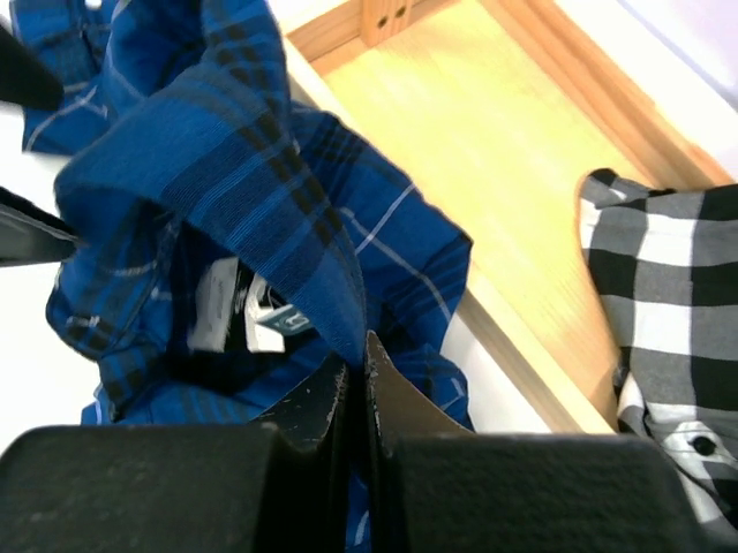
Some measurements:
From this vantage point, how far off is the shirt seen at (232, 151) in meters? Digits only.
Answer: 0.109
Can you tell me whether the spot at pixel (171, 416) or the spot at pixel (321, 131) is closer to the camera?
Answer: spot at pixel (171, 416)
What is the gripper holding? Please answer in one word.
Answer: Fabric
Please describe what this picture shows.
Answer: A robotic gripper pinches a blue plaid cloth item above a white surface, beside a light wooden frame or tray and a black-and-white checkered cloth item.
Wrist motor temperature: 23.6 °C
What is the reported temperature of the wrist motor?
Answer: The reported temperature of the wrist motor is 23.6 °C.
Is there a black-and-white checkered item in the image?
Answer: Yes, there is a black-and-white checkered item in the image.
Camera distance of the spot at pixel (14, 330) in meters? Digits only.
Answer: 0.331
Estimate depth: the spot at pixel (709, 180). Give it in meters. Digits only.
Answer: 0.359
